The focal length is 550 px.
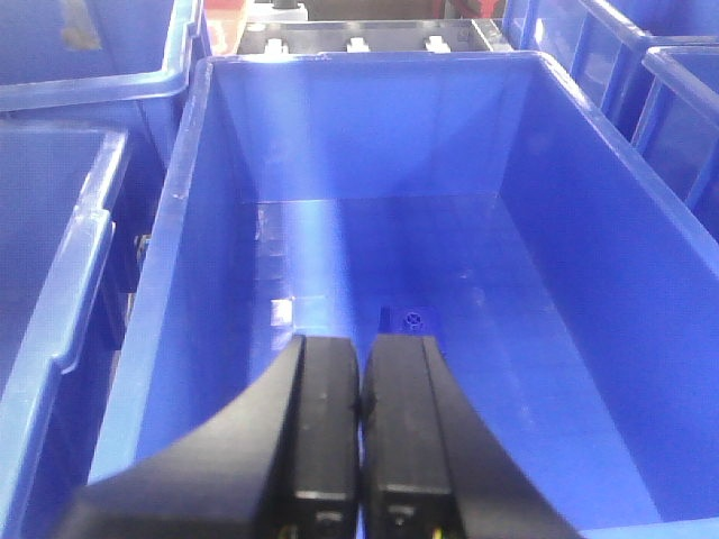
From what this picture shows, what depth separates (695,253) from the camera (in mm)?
351

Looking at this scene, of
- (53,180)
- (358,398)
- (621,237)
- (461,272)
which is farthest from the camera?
(461,272)

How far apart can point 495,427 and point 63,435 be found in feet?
0.995

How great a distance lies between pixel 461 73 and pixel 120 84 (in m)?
0.321

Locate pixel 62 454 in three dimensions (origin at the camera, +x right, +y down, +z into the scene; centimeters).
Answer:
(-14.2, 10.5, 27.9)

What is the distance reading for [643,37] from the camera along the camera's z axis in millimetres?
606

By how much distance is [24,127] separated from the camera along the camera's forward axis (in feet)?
1.426

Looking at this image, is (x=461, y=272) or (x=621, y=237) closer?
(x=621, y=237)

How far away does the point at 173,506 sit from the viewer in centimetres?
5.9

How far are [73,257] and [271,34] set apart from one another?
2.585 feet

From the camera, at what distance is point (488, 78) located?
56.9 centimetres

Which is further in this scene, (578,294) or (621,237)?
(578,294)

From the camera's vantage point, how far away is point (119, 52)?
0.731 meters

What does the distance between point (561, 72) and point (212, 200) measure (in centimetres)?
35.3

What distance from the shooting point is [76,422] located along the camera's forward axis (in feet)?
0.987

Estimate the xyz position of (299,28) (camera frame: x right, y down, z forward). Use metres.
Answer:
(-0.088, -0.395, 1.021)

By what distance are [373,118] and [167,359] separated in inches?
14.53

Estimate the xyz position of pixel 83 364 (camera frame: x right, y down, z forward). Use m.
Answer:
(-0.149, 0.068, 0.316)

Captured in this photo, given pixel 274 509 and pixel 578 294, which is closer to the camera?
pixel 274 509

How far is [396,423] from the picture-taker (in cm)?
8.6

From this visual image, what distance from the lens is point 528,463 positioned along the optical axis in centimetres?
41.2

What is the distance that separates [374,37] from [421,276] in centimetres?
62.0

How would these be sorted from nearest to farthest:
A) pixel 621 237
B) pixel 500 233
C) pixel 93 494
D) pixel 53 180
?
pixel 93 494 → pixel 621 237 → pixel 53 180 → pixel 500 233
